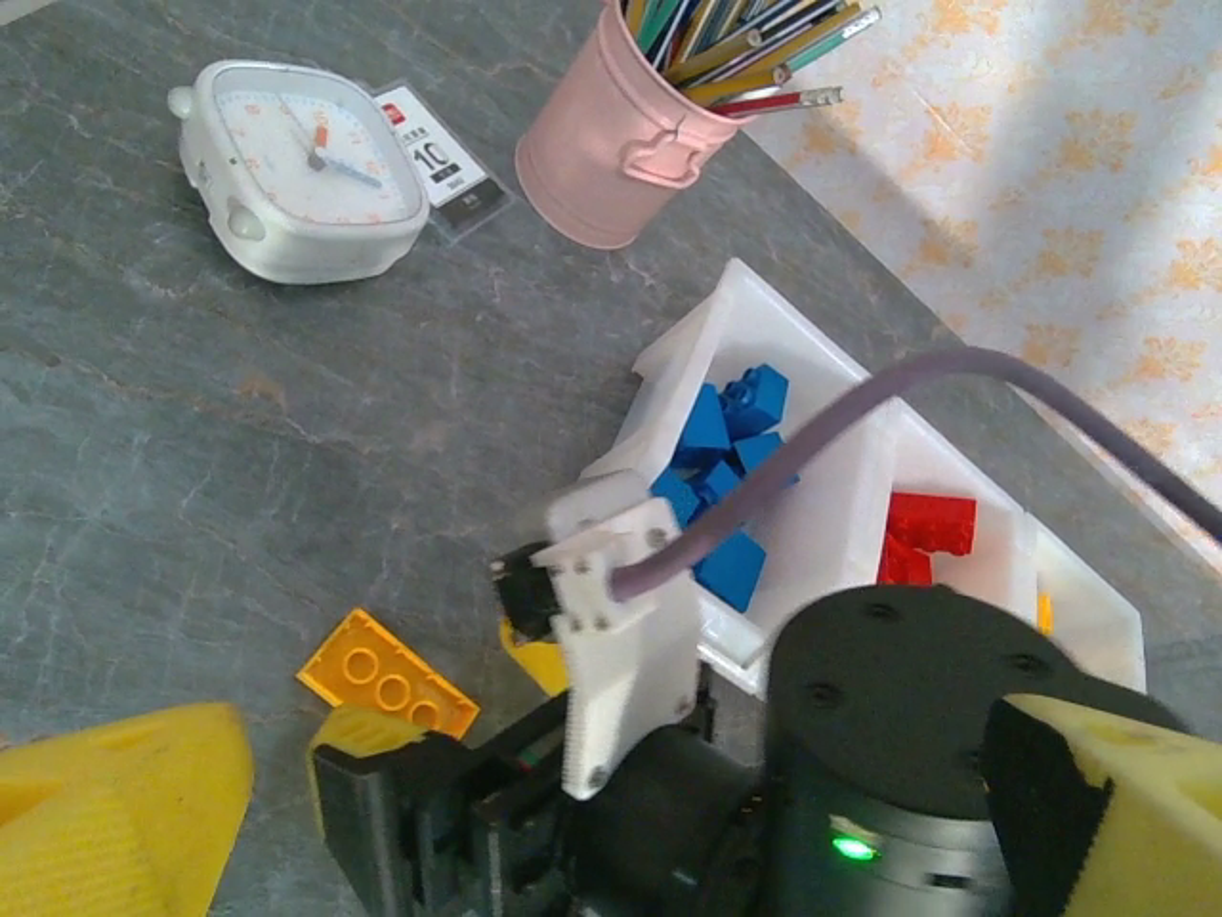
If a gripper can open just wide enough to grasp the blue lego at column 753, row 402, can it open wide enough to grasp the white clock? no
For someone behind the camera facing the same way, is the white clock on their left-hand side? yes
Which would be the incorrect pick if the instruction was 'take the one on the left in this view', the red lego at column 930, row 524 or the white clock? the red lego
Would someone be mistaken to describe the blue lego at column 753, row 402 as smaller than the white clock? no
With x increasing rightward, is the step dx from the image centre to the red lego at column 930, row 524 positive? yes
